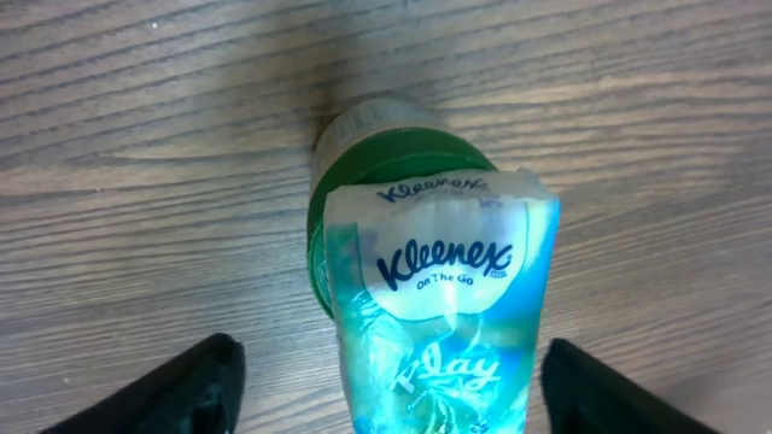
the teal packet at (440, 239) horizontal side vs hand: Right.
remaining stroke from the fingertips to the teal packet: 0.6 cm.
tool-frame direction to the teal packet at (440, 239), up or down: Up.
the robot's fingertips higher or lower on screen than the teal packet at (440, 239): Lower.
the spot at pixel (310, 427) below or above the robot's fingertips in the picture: Below.
